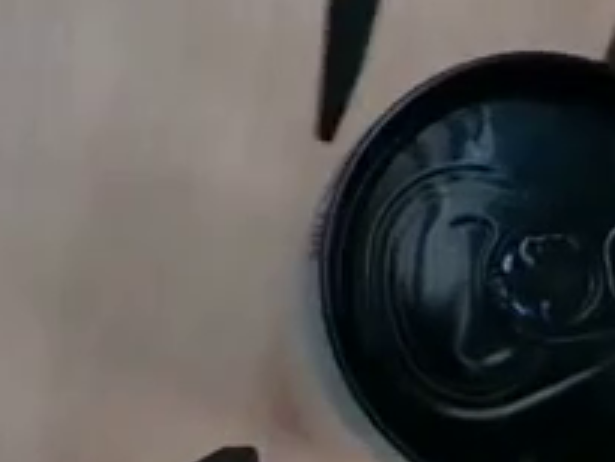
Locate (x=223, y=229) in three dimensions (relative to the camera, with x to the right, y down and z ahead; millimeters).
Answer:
(-21, 0, 267)

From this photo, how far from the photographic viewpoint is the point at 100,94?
27.2 cm

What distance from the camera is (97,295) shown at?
262mm

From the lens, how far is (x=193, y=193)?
0.269 meters

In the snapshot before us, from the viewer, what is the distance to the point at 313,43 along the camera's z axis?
279 mm

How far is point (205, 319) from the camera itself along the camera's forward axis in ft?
0.860

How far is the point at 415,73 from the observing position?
27.9 cm

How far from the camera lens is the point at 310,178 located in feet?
0.890

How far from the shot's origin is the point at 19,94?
271 millimetres

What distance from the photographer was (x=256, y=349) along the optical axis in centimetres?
26.1

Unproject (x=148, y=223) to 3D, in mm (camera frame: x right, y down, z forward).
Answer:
(-40, -1, 266)

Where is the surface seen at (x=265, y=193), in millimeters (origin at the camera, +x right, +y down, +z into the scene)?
(-10, -10, 270)
